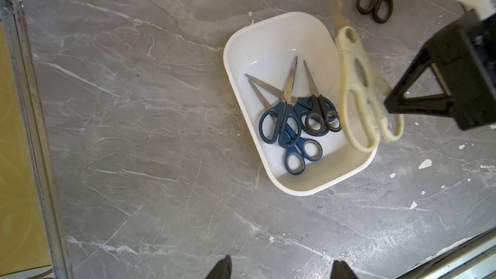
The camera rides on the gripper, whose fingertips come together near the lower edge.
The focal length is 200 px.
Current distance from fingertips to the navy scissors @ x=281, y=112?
Approximately 263 millimeters
